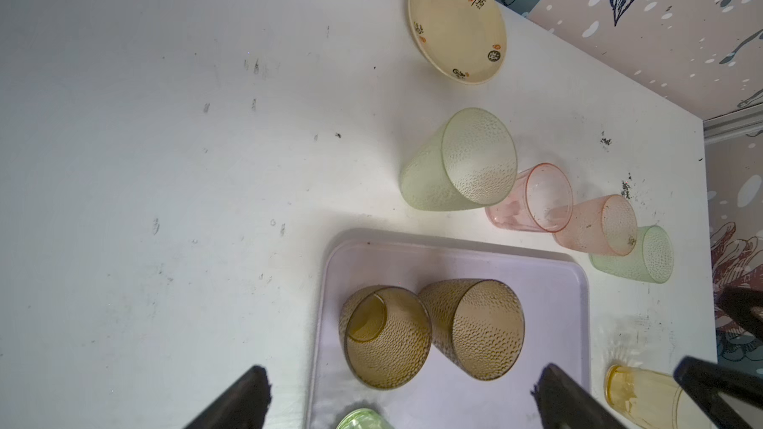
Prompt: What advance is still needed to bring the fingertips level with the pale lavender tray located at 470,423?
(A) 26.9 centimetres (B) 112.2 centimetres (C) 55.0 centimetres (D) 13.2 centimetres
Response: (D)

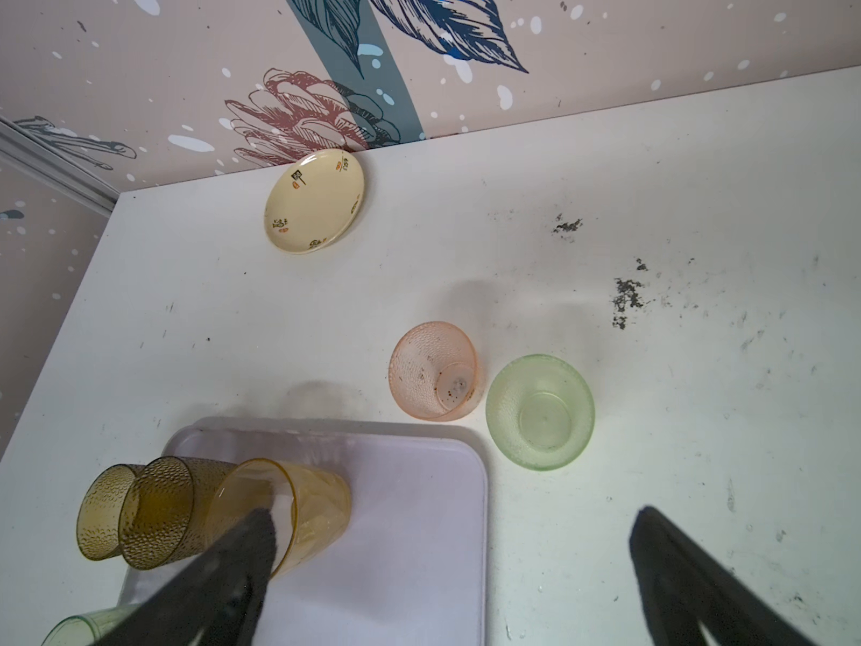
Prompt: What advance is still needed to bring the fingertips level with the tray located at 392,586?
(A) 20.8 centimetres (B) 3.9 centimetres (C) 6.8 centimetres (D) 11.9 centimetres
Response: (D)

